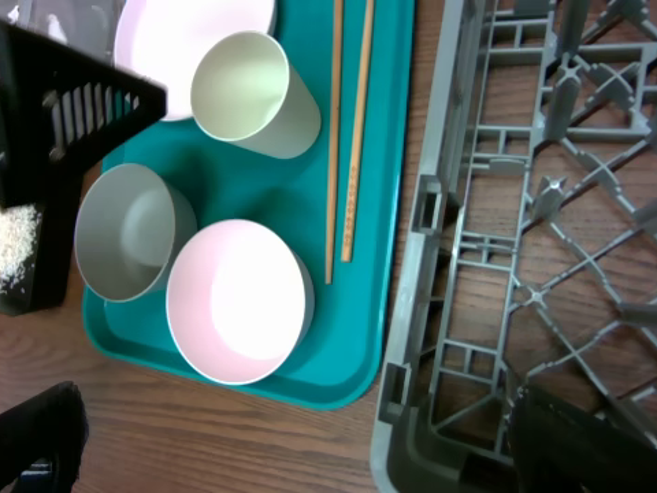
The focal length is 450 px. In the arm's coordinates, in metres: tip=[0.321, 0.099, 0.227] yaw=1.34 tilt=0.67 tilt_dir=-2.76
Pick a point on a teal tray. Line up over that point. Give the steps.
Teal tray: pixel (237, 184)
Where the gripper would land: (413, 343)
Gap right in the image ~ -0.167 m
Gap up in the image ~ 0.119 m
Image right, in the arm's axes = (cos(yaw), sin(yaw)) = (cos(1.34), sin(1.34)) = (0.229, 0.973)
Image up, in the arm's axes = (-sin(yaw), cos(yaw)) = (-0.973, 0.229)
Move = gap right * image right + gap up * image up = -0.167 * (0.229, 0.973) + 0.119 * (-0.973, 0.229) = (-0.154, -0.135) m
Target = tip + move = (0.321, 0.099) + (-0.154, -0.135) = (0.167, -0.036) m
Length of the move = sqrt((-0.154)**2 + (-0.135)**2) = 0.205 m
Already lined up (within 0.02 m)? 0.205 >= 0.02, so no
